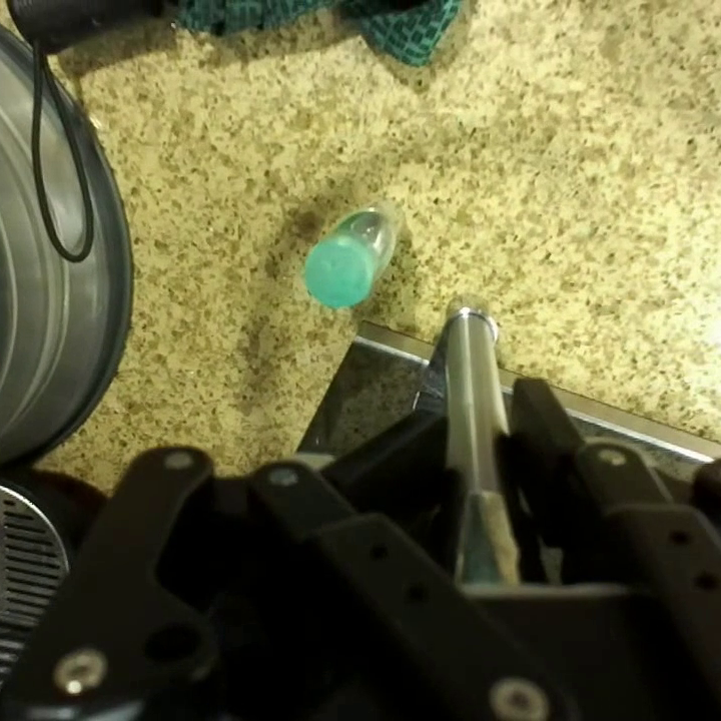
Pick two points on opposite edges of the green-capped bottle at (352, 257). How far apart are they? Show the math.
Actual span ≈ 2.4 cm
Endpoints: (322, 239), (382, 275)
Span in pixels = √((382 - 322)² + (275 - 239)²) = 70 px
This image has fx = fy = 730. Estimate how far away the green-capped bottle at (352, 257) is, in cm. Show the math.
Depth = focal length · actual span / span in pixels = 730 · 2.4 / 70 = 25.0 cm
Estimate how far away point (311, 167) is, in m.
0.348
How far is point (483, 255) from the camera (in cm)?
34.7
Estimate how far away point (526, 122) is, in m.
0.328
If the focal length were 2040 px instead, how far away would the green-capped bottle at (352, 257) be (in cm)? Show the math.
Depth = focal length · actual span / span in pixels = 2040 · 2.4 / 70 = 69.9 cm
